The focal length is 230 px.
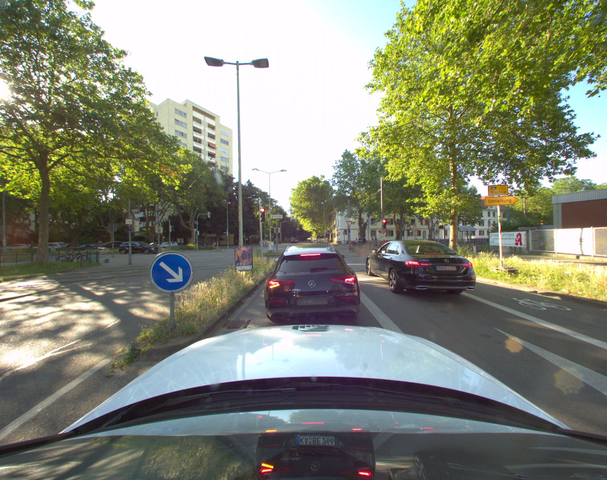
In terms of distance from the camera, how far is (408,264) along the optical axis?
18.2ft

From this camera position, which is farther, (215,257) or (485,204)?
(215,257)

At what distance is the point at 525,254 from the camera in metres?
16.8

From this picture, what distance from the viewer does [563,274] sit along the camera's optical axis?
7503 mm

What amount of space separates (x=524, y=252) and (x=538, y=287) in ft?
51.2

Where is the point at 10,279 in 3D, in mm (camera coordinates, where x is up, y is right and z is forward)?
(-1802, -13151, 10041)

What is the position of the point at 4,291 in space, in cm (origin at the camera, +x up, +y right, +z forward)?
(-180, -1053, 788)

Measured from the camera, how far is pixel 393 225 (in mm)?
58511

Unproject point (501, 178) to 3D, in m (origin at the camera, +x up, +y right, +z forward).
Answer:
(4.07, 13.27, 15.51)

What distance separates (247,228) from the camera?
59109 millimetres

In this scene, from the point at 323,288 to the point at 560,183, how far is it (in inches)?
4596

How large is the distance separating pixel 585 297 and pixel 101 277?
17.0 m

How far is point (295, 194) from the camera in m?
65.0

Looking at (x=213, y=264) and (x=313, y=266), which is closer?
(x=313, y=266)

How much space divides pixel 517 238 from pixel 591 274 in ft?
50.5

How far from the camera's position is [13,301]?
652cm

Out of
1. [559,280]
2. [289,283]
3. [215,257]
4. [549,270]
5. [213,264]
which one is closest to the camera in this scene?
[289,283]

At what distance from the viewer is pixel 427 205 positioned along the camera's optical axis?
14302 mm

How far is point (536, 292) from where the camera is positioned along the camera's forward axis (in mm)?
6307

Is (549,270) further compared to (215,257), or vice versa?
(215,257)

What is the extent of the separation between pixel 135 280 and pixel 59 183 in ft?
45.1

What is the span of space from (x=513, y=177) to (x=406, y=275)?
54.6 ft

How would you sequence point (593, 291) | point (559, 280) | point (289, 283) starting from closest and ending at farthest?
point (289, 283), point (593, 291), point (559, 280)
